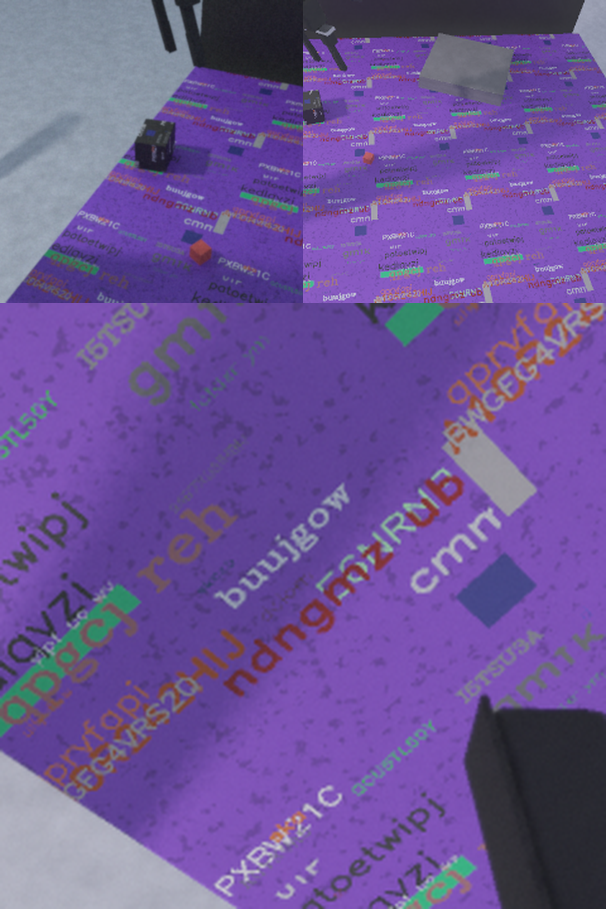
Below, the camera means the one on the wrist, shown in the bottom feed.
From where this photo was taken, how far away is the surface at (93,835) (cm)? 158.0cm.
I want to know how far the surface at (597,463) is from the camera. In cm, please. 40.4cm.
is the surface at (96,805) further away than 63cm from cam No.
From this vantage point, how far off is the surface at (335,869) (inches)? 18.3in.
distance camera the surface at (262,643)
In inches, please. 15.7in.
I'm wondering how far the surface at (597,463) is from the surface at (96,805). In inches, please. 8.1in.
